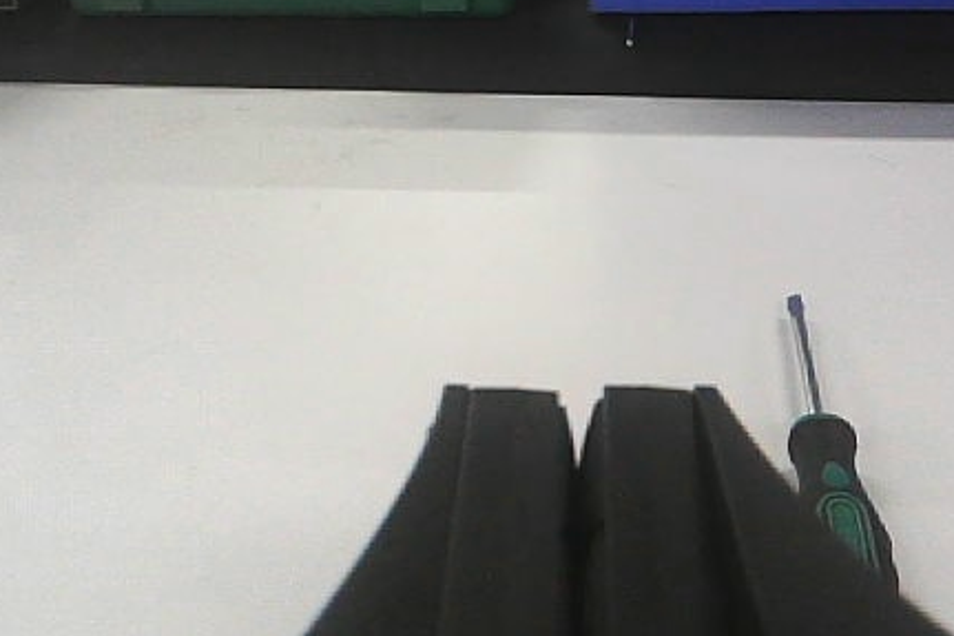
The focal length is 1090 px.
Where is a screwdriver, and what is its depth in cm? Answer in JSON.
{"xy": [820, 439], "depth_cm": 39.5}
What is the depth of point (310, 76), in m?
0.794
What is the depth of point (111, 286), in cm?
55.4
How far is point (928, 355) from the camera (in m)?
0.475
